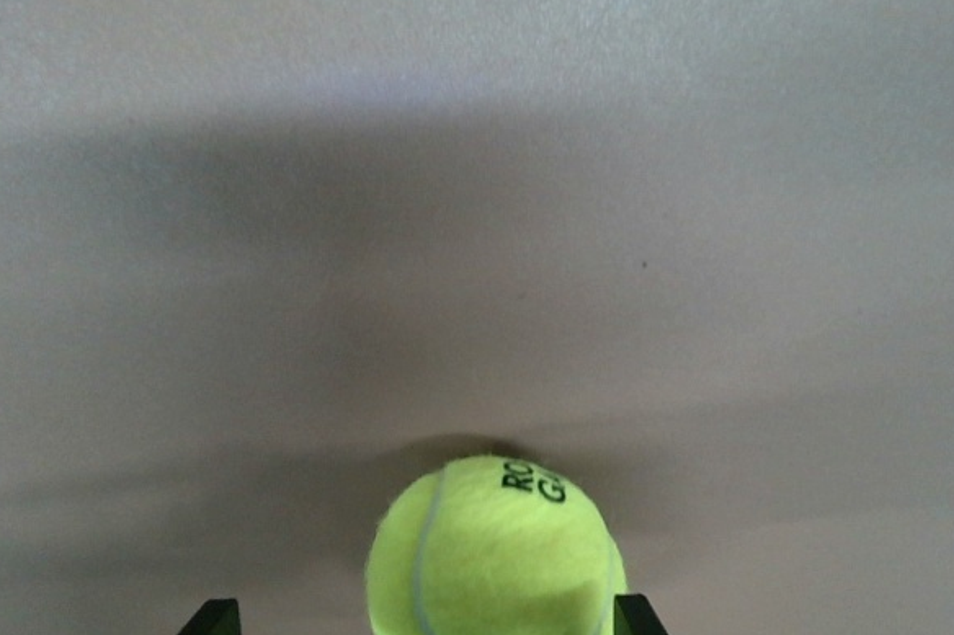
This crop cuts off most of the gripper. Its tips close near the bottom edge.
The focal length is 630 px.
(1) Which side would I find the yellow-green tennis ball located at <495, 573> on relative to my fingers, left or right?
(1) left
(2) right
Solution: (2)
